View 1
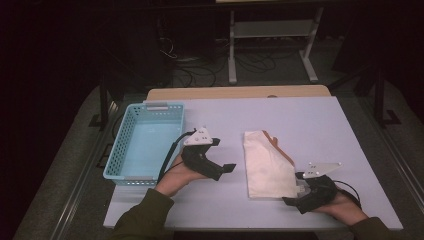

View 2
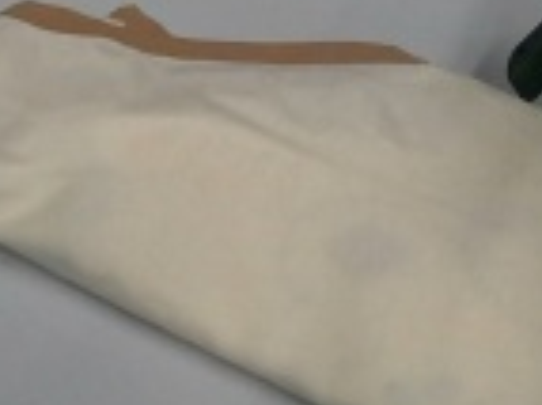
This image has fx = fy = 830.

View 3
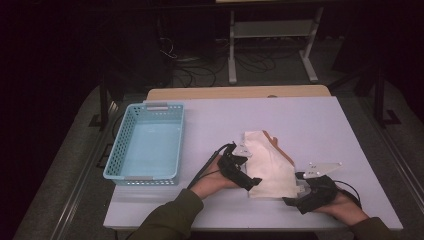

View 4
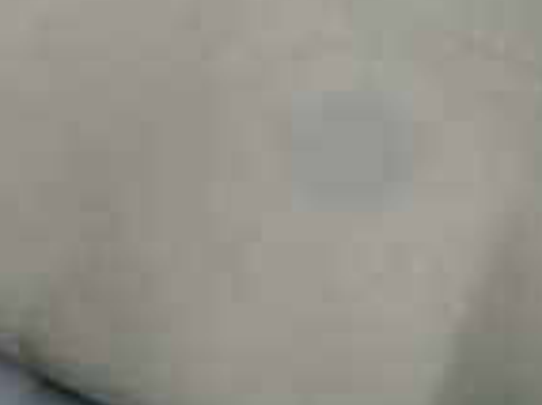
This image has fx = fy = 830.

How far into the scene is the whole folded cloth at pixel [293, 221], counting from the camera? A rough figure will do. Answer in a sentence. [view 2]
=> Measured from the camera, the whole folded cloth at pixel [293, 221] is 26 centimetres away.
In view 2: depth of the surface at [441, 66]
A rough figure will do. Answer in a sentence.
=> Measured from the camera, the surface at [441, 66] is 34 centimetres away.
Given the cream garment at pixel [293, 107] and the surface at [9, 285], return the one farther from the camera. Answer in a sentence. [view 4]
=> Of the pair the cream garment at pixel [293, 107] and the surface at [9, 285], the one farther out is the cream garment at pixel [293, 107].
